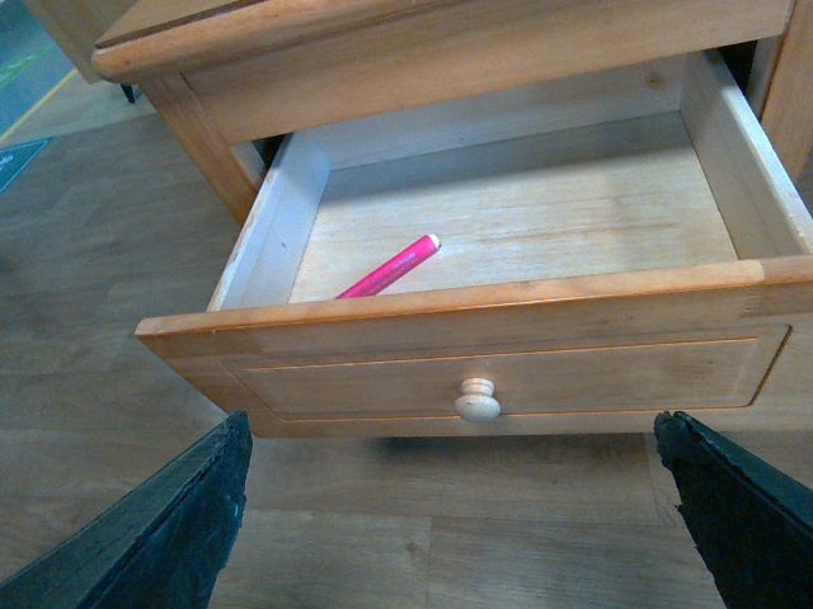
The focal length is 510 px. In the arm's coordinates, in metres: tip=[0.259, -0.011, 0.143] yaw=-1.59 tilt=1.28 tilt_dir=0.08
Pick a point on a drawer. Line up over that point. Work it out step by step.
Drawer: at (510, 302)
Going straight down, the gripper lands: below the picture
Error right in the picture: about 0.013 m
Error up in the picture: about 0.101 m
Picture right, in the arm's axes = (cos(yaw), sin(yaw)) = (cos(-1.59), sin(-1.59)) = (-0.019, -1.000)
Picture up, in the arm's axes = (-sin(yaw), cos(yaw)) = (1.000, -0.019)
Move = error right * picture right + error up * picture up = 0.013 * (-0.019, -1.000) + 0.101 * (1.000, -0.019) = (0.101, -0.015) m
Goal = tip + move = (0.259, -0.011) + (0.101, -0.015) = (0.360, -0.026) m
Distance to move = sqrt(0.101^2 + (-0.015)^2) = 0.102 m
Lined up before moving (within 0.02 m)? 0.102 >= 0.02, so no
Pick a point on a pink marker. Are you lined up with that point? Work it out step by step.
Pink marker: at (391, 265)
Going straight down, the gripper lands: below the picture
Error right in the picture: about -0.075 m
Error up in the picture: about 0.243 m
Picture right, in the arm's axes = (cos(yaw), sin(yaw)) = (cos(-1.59), sin(-1.59)) = (-0.019, -1.000)
Picture up, in the arm's axes = (-sin(yaw), cos(yaw)) = (1.000, -0.019)
Move = error right * picture right + error up * picture up = -0.075 * (-0.019, -1.000) + 0.243 * (1.000, -0.019) = (0.244, 0.070) m
Goal = tip + move = (0.259, -0.011) + (0.244, 0.070) = (0.503, 0.059) m
Distance to move = sqrt(0.244^2 + 0.070^2) = 0.254 m
Lined up (within 0.02 m)? 0.254 >= 0.02, so no
